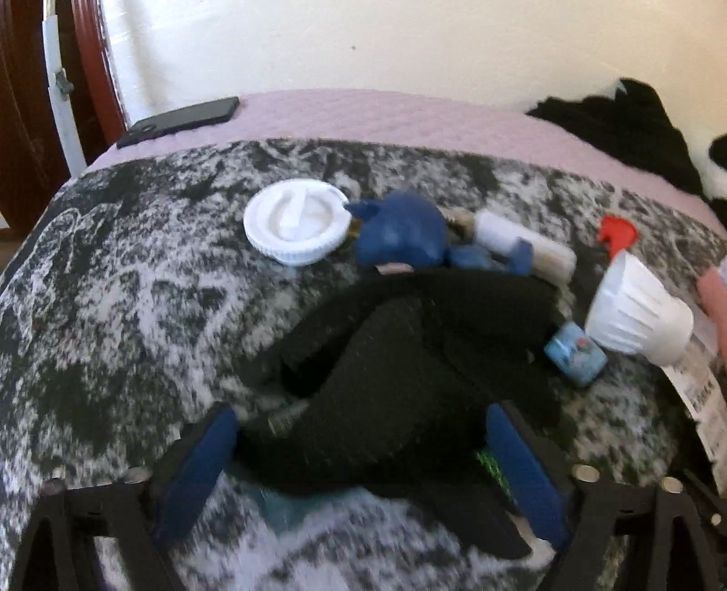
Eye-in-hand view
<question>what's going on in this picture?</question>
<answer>Two blue-padded gripper jaws are in front of a heap of black fabric, with small plastic items scattered around it on a black and white patterned surface.</answer>
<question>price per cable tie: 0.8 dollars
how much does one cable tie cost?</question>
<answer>One cable tie costs 0.8 dollars.</answer>
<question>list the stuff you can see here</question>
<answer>black cloth, white round lid, blue object, pale cylinder, white ridged cap, small red item, dark flat object, gripper jaws</answer>
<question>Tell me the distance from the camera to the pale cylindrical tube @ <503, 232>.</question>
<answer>It's roughly 15.4 cm from the lens.</answer>
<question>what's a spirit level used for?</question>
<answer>It's used to check whether a surface is perfectly horizontal or vertical.</answer>
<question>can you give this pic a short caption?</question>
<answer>A gripper reaches toward a crumpled black cloth on a cluttered, mottled black and white surface.</answer>
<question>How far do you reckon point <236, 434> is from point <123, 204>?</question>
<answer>approx 21.5 cm</answer>
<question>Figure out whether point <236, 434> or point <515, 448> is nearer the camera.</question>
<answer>Point <515, 448> is closest.</answer>
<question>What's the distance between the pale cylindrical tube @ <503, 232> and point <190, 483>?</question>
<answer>Approximately 18.3 cm.</answer>
